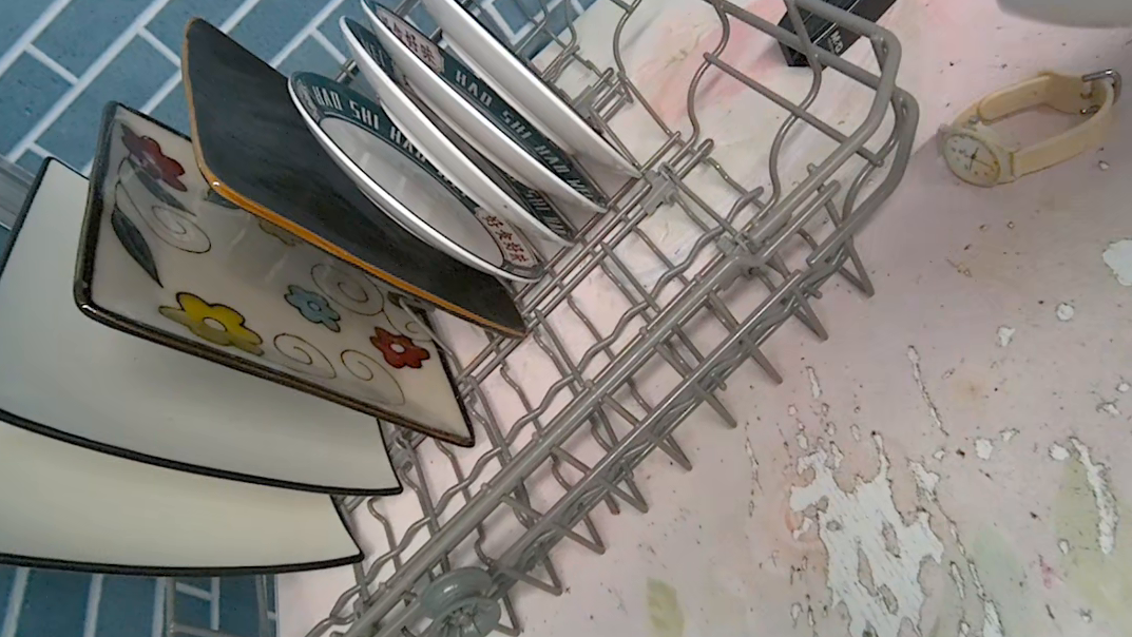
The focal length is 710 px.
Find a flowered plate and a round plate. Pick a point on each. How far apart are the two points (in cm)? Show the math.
Flowered plate: pixel (192, 275), depth ≈ 34.6 cm
Round plate: pixel (353, 127), depth ≈ 38.8 cm
Gap across the image ≈ 9.9 cm
Depth gap = 38.8 − 34.6 = 4.2 cm
Total distance = √(gap across the image² + depth gap²) = √(9.9² + 4.2²) = 10.8 cm
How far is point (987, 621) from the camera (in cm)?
25.2
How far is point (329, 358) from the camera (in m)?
0.38
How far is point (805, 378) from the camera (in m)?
0.33
